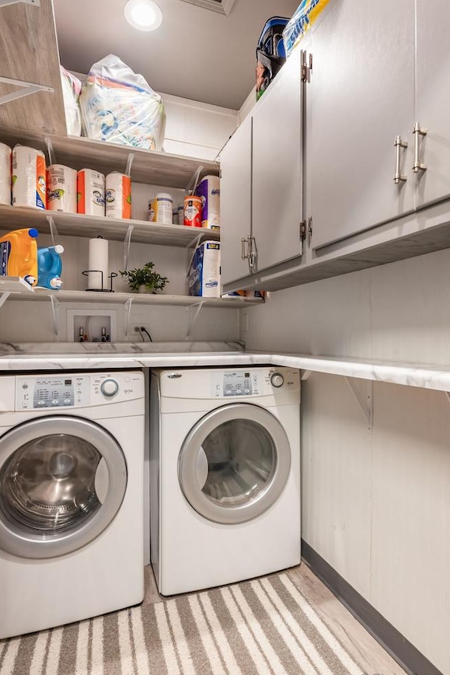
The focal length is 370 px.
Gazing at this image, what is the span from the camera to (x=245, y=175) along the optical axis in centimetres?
183

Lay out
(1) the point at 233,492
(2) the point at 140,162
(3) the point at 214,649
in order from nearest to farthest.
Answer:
(3) the point at 214,649 → (1) the point at 233,492 → (2) the point at 140,162

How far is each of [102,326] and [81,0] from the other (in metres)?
1.68

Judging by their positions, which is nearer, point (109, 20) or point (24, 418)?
point (24, 418)

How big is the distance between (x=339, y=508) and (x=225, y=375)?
745 millimetres

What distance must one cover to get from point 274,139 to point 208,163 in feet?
2.44

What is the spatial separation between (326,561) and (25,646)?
123 cm

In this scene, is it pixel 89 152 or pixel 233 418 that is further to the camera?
pixel 89 152

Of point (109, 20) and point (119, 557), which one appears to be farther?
point (109, 20)

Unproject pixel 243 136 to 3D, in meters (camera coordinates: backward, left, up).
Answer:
(-1.85, -0.09, 1.03)

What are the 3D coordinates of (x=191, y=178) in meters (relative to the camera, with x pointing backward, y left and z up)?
(-2.32, 0.21, 1.02)

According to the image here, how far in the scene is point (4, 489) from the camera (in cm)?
141

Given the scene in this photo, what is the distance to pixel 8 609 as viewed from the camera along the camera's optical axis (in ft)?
4.49

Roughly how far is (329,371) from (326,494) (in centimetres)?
75

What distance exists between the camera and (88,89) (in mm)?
1898

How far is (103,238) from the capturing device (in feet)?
7.35

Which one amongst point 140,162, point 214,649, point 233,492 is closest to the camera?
point 214,649

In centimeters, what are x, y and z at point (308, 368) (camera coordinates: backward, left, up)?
(-138, -31, -12)

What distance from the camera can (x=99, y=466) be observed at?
4.87ft

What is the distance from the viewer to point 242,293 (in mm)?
2213

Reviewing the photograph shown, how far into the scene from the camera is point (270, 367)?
1765mm

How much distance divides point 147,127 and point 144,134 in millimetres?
45

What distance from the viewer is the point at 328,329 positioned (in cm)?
171
